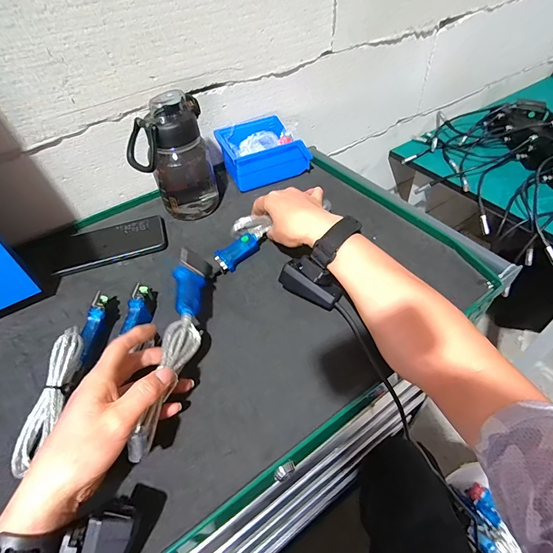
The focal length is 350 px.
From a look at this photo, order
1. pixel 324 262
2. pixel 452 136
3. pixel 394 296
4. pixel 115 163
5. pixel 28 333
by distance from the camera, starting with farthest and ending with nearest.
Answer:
pixel 452 136 → pixel 115 163 → pixel 28 333 → pixel 324 262 → pixel 394 296

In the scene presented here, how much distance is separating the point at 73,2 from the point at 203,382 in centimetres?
46.0

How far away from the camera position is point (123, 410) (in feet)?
0.856

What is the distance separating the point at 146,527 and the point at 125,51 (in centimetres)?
54.0

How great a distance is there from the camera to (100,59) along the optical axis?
45.3 cm

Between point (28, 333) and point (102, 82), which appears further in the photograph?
point (102, 82)

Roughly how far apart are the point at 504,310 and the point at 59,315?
56.98 inches

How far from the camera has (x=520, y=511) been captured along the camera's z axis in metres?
0.245

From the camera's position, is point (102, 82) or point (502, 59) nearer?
point (102, 82)

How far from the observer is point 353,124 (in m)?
0.795

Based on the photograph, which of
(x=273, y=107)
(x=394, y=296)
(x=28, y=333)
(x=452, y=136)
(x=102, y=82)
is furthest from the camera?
(x=452, y=136)

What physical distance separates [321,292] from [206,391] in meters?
0.161

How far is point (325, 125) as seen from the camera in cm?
73.8

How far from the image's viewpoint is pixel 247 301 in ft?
1.445

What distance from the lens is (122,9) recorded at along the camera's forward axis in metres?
0.436

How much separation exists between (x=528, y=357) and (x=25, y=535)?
5.025ft

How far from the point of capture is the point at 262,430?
1.087 feet

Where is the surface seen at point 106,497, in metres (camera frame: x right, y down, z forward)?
(-0.142, 0.185, 0.295)

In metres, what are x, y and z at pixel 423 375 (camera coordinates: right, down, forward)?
(0.139, 0.094, 0.332)

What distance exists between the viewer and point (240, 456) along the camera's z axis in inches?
12.45

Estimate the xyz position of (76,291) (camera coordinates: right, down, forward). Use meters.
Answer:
(-0.264, 0.020, 0.464)

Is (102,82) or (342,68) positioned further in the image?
(342,68)

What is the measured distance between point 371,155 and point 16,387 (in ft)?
2.770
